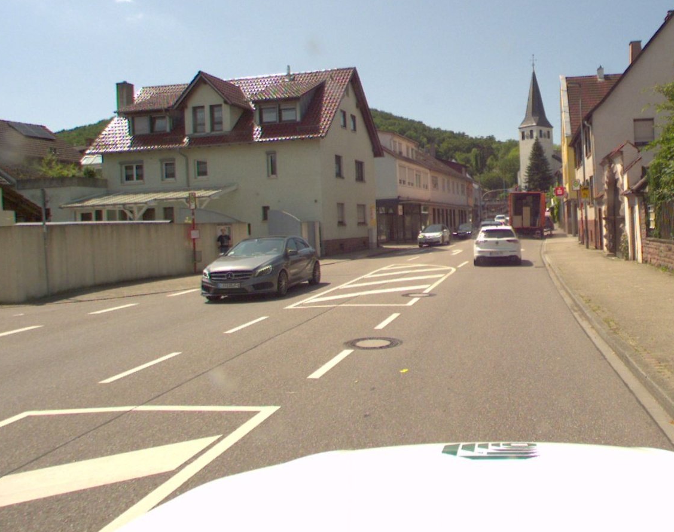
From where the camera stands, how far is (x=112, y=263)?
2091cm

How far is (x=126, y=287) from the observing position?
65.5 ft

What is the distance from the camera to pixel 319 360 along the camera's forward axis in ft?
23.0

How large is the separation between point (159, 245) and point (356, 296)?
11.8 meters

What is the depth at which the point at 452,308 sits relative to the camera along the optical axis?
1071 cm

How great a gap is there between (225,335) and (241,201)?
2746 cm

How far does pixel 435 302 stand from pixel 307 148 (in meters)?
24.3

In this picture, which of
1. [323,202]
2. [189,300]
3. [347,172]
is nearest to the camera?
[189,300]

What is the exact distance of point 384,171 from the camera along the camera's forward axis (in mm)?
46984

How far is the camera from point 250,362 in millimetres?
7130

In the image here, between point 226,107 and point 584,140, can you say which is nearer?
point 584,140

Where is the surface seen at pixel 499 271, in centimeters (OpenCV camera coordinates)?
(513, 21, 1772)

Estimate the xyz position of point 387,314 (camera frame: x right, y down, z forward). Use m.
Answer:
(0.94, 0.82, 10.18)

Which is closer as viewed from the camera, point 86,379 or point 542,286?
point 86,379

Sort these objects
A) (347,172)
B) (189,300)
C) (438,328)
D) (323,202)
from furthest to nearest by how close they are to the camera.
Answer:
(347,172) > (323,202) > (189,300) > (438,328)

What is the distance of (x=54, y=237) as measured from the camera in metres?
19.1

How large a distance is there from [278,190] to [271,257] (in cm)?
2079

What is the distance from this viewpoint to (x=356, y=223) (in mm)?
38744

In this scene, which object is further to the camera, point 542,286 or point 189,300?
point 189,300

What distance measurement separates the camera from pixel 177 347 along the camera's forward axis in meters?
8.68

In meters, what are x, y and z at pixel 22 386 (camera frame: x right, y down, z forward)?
(-3.12, 1.20, 7.16)

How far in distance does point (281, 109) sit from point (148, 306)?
2312 centimetres

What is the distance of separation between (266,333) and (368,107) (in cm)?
3267
